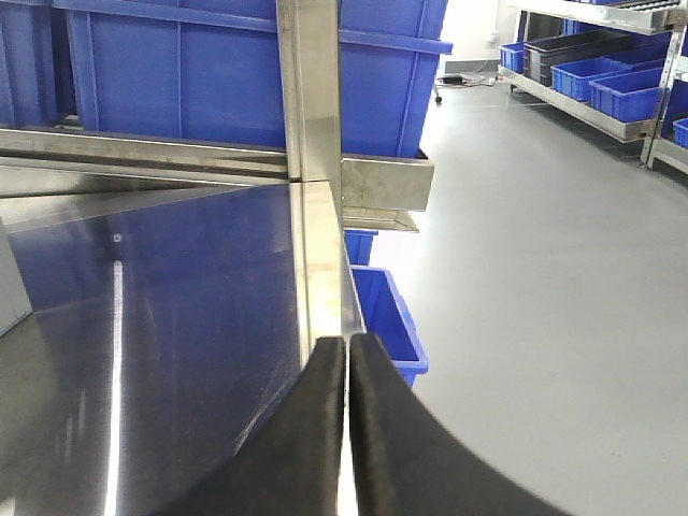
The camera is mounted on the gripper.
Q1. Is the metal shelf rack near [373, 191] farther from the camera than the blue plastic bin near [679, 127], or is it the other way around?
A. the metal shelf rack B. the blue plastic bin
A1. B.

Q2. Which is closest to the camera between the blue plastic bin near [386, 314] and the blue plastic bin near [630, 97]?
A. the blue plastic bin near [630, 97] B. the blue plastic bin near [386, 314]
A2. B.

